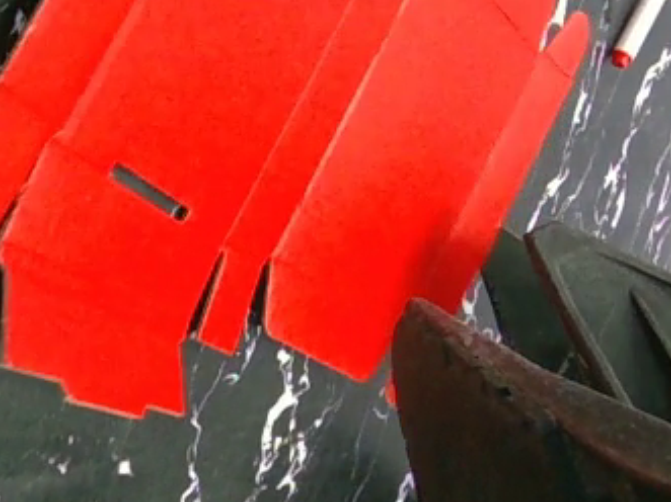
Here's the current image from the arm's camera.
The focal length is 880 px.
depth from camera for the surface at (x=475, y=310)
Around 0.423 metres
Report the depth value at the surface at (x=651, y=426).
Around 0.096 metres
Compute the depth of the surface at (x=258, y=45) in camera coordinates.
Around 0.225 metres
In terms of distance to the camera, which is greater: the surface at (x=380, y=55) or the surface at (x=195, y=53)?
The surface at (x=380, y=55)
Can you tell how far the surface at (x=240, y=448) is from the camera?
Around 0.298 metres
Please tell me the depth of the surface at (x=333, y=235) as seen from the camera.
Around 0.285 metres
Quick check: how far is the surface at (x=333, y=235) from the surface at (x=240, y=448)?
Around 0.079 metres
